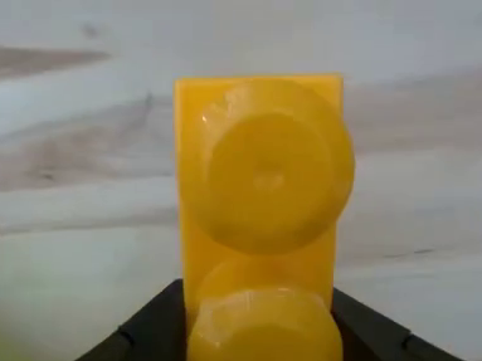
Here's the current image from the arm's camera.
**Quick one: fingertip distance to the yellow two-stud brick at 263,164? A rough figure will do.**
My estimate: 5 centimetres.

